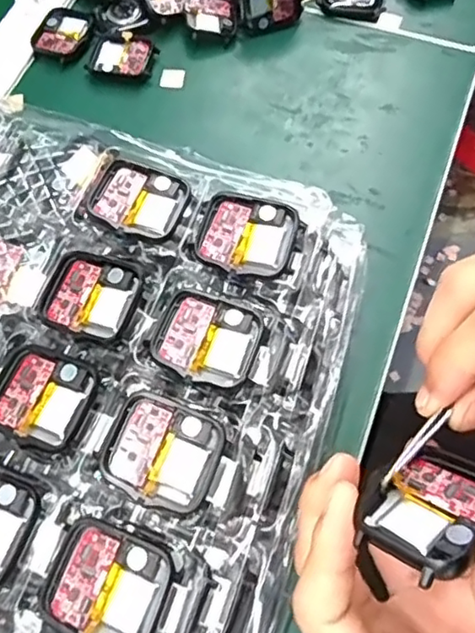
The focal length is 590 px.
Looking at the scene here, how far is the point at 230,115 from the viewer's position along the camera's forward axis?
387 millimetres

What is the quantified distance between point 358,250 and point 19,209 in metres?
0.17

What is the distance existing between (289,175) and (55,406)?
21.1cm

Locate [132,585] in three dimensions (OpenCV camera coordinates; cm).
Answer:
(-3.8, 9.6, 22.5)

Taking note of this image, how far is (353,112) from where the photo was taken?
0.39 m

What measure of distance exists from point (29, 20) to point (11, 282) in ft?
0.83

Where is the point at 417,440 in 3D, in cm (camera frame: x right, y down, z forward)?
(6.3, 4.2, 21.7)

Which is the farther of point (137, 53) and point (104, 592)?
point (137, 53)

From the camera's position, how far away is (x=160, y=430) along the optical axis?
24.0 cm

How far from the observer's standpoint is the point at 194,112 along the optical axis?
1.280 feet

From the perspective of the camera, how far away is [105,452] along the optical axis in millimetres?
236

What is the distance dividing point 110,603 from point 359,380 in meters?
0.17

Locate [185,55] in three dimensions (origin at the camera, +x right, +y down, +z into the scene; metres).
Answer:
(-0.037, -0.185, 0.402)

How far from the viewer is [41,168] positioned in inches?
11.25

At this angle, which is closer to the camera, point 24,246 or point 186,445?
point 186,445

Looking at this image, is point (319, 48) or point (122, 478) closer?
point (122, 478)

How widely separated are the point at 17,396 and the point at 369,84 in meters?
0.30

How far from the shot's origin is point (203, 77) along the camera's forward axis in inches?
15.65

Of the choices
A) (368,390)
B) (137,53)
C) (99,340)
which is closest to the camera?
(99,340)

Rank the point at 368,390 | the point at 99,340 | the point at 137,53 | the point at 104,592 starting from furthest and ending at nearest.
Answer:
the point at 137,53 → the point at 368,390 → the point at 99,340 → the point at 104,592

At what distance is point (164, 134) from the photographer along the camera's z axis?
0.39 m

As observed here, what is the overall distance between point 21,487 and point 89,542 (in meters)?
0.03

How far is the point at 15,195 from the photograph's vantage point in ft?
0.93
